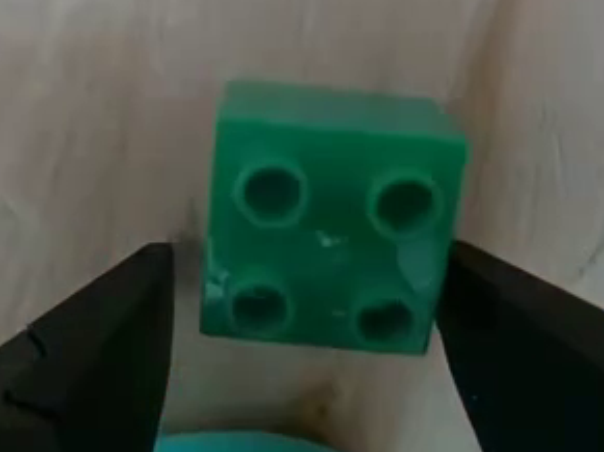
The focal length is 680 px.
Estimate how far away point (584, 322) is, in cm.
7.5
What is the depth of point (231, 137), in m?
0.08
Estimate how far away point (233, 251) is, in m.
0.08
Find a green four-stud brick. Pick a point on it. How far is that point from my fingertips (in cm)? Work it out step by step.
Where the fingertips would meet: at (300, 263), depth ≈ 11.0 cm
Green four-stud brick: at (335, 243), depth ≈ 8.3 cm
Ahead = object depth − fingertip depth = 8.3 − 11.0 = -2.7 cm
Right of the fingertips ≈ 0.2 cm
Down from the fingertips ≈ -0.7 cm
Total distance = √(ahead² + right² + down²) = √((-2.7)² + 0.2² + (-0.7)²) = 2.8 cm
